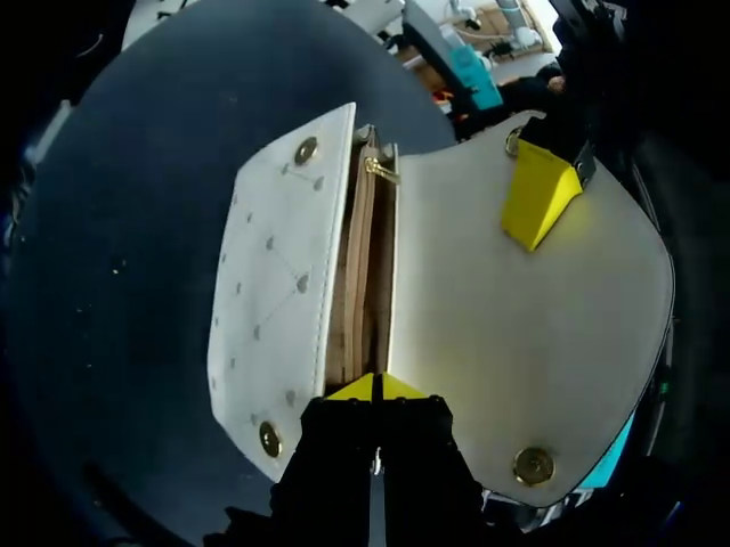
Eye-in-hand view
the spot at (491, 107) depth (from camera) ... 100 centimetres
d(the spot at (278, 97), the spot at (525, 178)) ... 27 centimetres
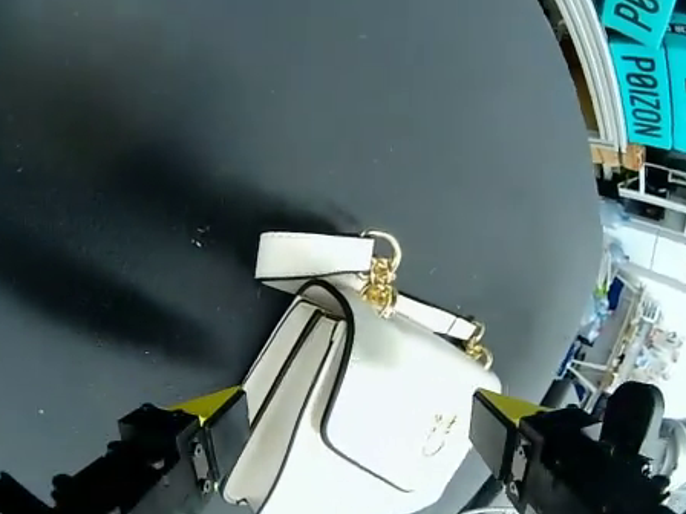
the spot at (533, 228) depth (from camera) ... 30 centimetres
d(the spot at (424, 390), the spot at (461, 17)) ... 26 centimetres
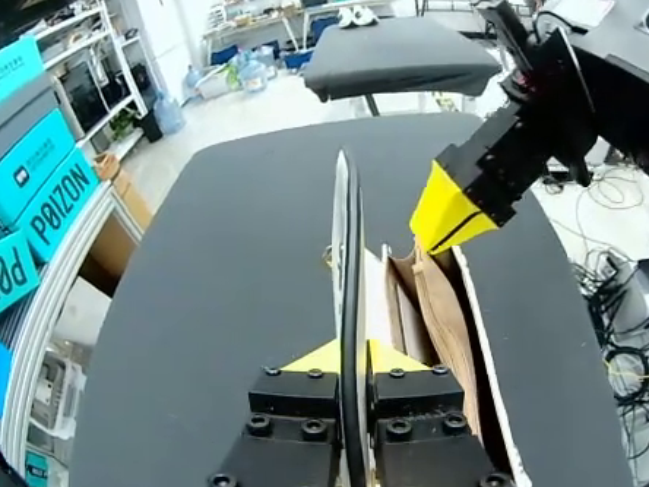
the spot at (376, 379) depth (from camera) ... 9 centimetres
d(the spot at (252, 163), the spot at (218, 133)) ... 243 centimetres
